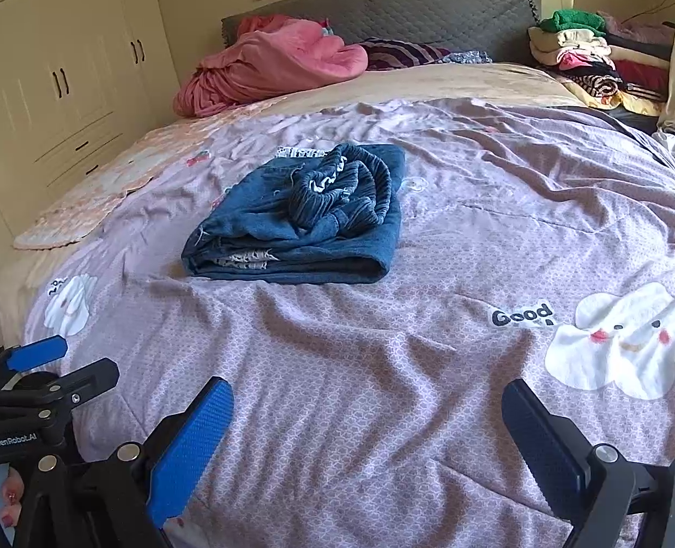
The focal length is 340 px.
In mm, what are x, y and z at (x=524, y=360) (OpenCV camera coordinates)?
(100, 46, 155)

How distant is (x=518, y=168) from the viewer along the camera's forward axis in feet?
1.150

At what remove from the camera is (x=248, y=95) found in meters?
1.340

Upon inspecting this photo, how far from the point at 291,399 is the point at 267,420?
0.020m

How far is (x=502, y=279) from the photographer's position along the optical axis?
0.712ft

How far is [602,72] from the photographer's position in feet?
3.164

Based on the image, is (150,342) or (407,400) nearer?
(407,400)

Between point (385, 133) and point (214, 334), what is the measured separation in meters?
0.420

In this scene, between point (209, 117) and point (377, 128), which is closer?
point (377, 128)

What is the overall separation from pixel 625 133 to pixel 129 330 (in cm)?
82.6

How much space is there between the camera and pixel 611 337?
0.520ft

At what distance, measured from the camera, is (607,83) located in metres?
0.960

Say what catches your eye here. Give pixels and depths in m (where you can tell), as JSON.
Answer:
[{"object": "pants", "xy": [299, 219], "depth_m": 0.258}, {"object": "wardrobe", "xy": [43, 77]}]

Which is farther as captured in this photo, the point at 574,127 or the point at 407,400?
the point at 574,127

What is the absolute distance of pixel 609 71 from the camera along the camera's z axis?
948 millimetres

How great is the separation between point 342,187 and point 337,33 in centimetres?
209.5

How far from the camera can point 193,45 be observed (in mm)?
2179

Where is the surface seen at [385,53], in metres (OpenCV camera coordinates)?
(0.222, -1.149, 1.451)
